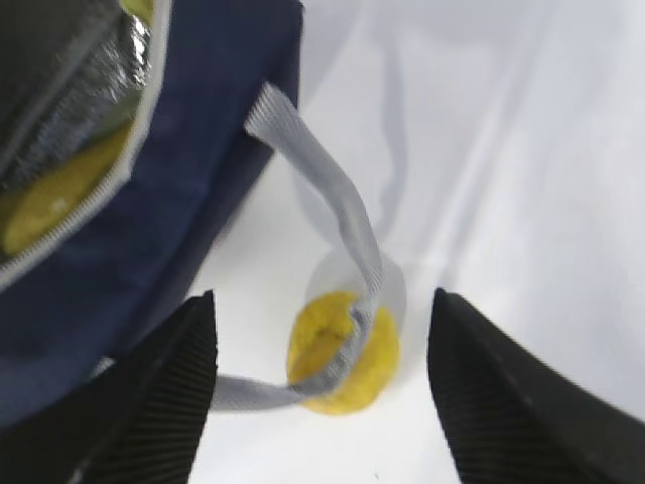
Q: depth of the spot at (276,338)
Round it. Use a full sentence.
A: From the lens, the spot at (276,338) is about 35 cm away.
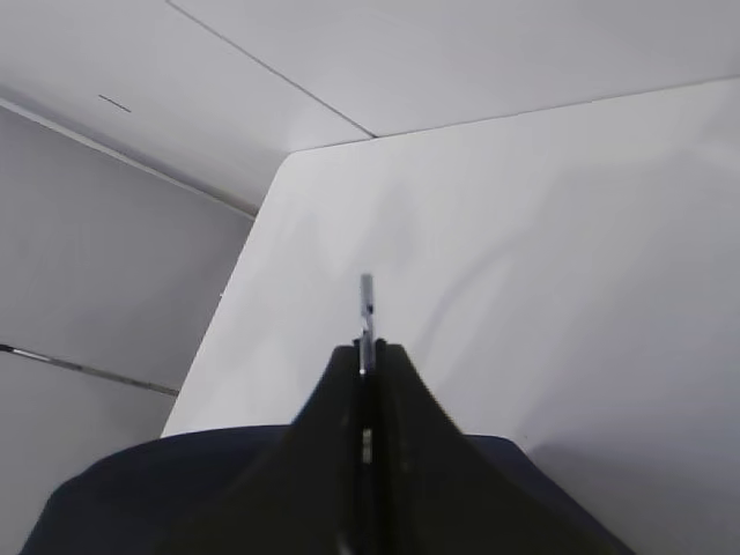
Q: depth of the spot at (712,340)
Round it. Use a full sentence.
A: From the lens, the spot at (712,340) is about 24 cm away.
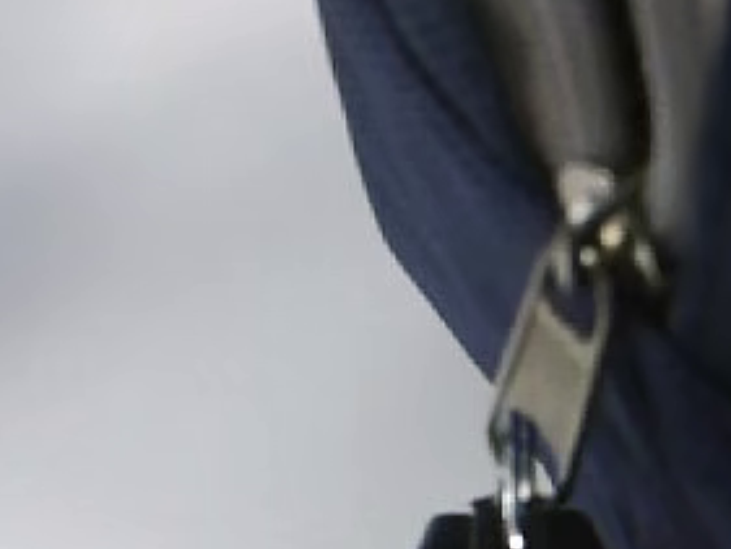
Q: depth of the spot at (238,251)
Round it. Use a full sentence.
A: From the lens, the spot at (238,251) is about 21 cm away.
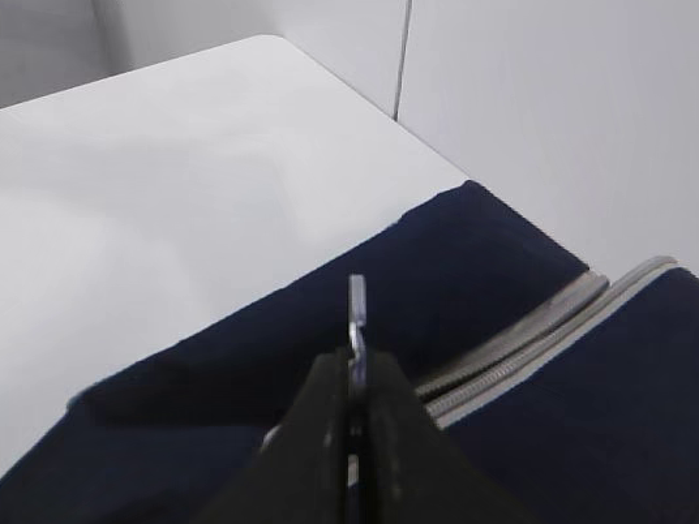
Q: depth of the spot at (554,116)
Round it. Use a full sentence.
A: From the lens, the spot at (554,116) is about 49 cm away.
